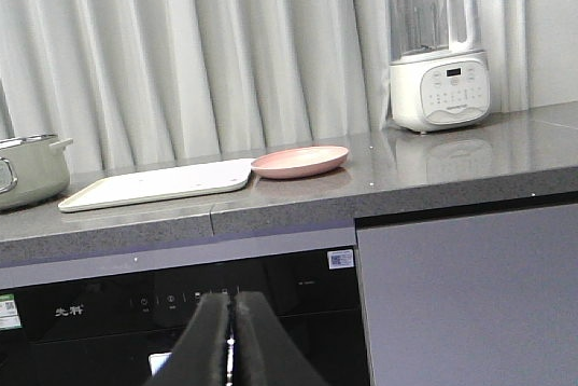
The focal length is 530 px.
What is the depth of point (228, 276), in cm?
89.1
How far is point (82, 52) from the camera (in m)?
1.458
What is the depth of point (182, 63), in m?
1.413
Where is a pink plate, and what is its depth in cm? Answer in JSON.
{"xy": [301, 162], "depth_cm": 108.9}
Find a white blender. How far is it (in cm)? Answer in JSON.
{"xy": [438, 69], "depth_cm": 116.6}
